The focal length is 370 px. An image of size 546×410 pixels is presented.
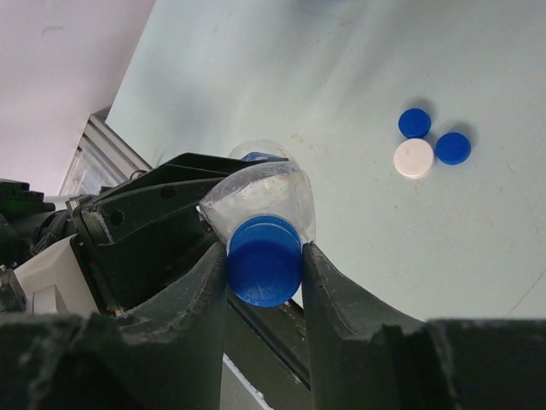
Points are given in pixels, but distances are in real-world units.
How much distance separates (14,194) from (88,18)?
474mm

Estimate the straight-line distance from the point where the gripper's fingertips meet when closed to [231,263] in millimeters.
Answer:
24

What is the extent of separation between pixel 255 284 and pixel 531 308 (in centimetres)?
30.3

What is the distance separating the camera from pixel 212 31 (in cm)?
54.7

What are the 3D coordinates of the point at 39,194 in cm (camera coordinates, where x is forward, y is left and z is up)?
(28.8, 18.7, 0.9)

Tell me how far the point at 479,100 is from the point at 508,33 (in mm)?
63

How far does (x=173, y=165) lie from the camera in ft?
0.78

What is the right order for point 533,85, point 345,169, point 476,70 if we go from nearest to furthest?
point 533,85, point 476,70, point 345,169

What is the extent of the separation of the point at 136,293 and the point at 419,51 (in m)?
0.36

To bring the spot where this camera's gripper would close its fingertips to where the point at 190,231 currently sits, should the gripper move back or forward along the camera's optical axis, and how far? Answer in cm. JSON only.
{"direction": "forward", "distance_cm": 11.1}

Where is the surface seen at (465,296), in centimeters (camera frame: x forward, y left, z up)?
(34.5, -18.0, -8.6)

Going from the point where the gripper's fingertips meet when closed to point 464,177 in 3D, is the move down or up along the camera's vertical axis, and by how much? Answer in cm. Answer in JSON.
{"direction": "up", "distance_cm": 4.5}

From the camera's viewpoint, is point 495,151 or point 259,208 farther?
point 495,151

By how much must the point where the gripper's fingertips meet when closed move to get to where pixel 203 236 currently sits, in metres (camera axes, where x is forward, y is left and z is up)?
(0.122, 0.048, -0.005)

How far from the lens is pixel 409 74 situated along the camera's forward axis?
385mm

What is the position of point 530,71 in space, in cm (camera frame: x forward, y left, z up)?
(32.8, -22.9, 11.9)

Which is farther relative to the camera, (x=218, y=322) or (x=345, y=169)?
(x=345, y=169)

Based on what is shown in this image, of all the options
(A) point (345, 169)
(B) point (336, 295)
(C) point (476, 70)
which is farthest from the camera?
(A) point (345, 169)

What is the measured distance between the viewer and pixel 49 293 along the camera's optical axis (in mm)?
160

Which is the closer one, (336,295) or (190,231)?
(336,295)

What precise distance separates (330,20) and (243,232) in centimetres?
39.4

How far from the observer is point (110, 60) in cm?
67.8

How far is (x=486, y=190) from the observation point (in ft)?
1.12

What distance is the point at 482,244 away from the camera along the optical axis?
34.0 centimetres

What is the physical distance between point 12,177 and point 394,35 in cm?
69.1

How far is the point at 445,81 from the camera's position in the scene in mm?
365

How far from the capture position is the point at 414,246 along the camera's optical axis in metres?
0.37
